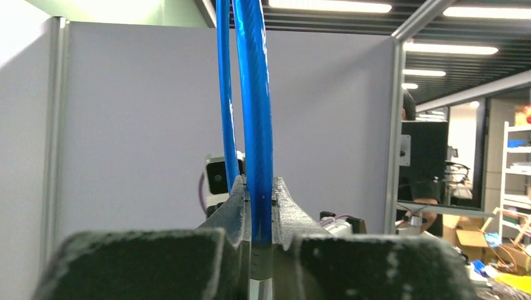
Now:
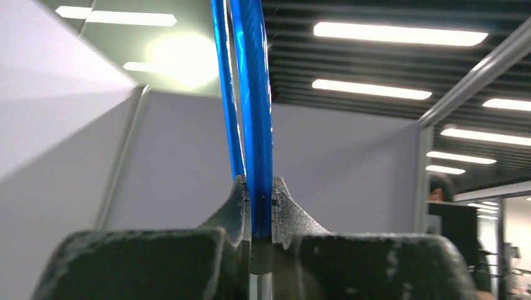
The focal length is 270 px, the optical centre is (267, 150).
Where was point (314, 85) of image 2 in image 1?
[271, 4]
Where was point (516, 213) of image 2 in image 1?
[457, 119]
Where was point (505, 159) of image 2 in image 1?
[453, 69]
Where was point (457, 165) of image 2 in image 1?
[413, 80]
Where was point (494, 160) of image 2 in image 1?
[444, 72]
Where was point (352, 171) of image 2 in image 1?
[325, 99]
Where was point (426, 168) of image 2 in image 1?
[401, 88]
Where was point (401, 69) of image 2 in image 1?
out of view
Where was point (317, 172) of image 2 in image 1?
[288, 103]
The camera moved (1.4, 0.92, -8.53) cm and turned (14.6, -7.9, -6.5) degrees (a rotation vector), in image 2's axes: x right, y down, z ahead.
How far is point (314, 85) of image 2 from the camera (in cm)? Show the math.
Same point in image 1: (271, 4)
Lens distortion: small
Corrected for the turn = (271, 4) rotated by (-14.6, 7.9, 6.5) degrees = (318, 85)
Shift in x = 318 − 314 = 4 px, too small to triangulate
Depth by eye ≈ 297.0 cm
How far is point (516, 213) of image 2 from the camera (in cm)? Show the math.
Same point in image 1: (457, 119)
Lens distortion: small
Corrected for the turn = (457, 119) rotated by (-14.6, 7.9, 6.5) degrees = (521, 216)
Shift in x = 521 − 516 = 5 px, too small to triangulate
Depth by eye ≈ 386.3 cm
